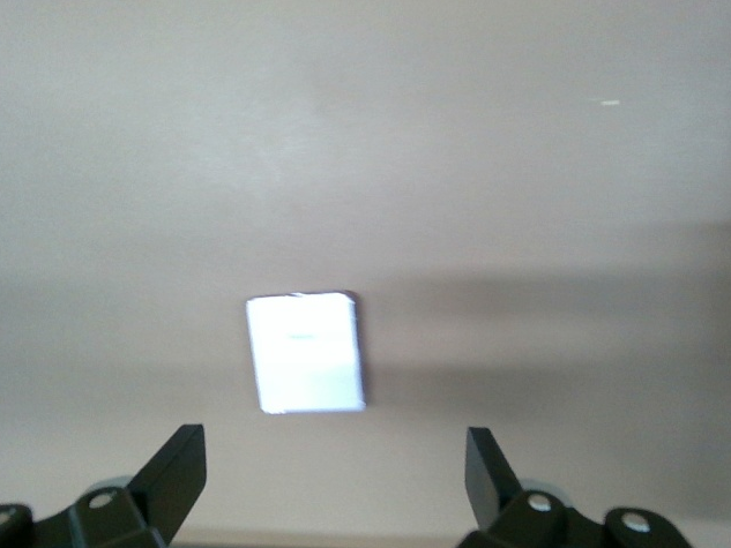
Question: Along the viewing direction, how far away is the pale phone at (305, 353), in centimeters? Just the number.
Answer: 32.9

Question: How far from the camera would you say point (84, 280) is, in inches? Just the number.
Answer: 13.4

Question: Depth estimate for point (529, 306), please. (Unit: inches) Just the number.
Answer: 12.2

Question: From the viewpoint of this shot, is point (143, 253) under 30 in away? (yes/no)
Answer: Yes.

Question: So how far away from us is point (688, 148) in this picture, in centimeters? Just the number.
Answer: 28.6

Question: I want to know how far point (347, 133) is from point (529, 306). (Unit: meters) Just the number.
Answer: 0.174

